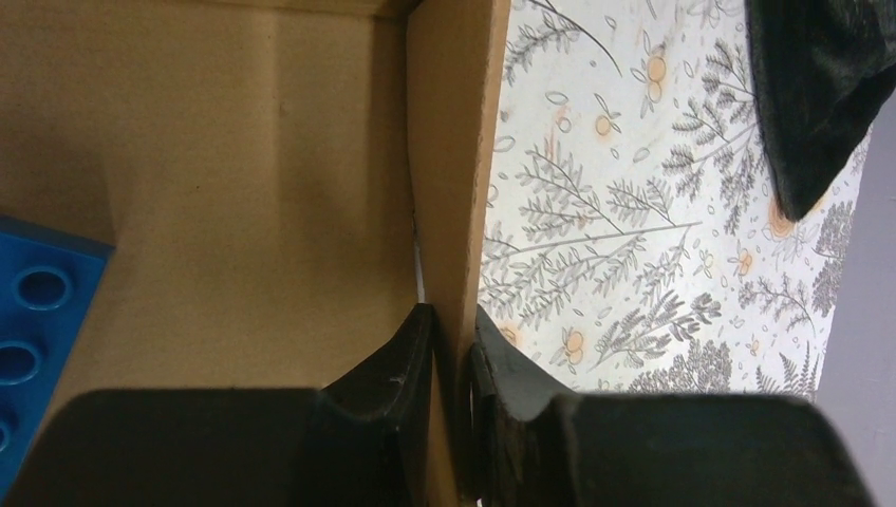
Q: If the camera were rotated 180 degrees about its viewing axis, would the small blue brick at (x=54, y=261) appear to the right of the gripper? Format: JSON
A: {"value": "yes"}
Q: If the camera pans left, will the box at (x=228, y=131) drift toward the middle of the frame? Format: JSON
A: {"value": "yes"}
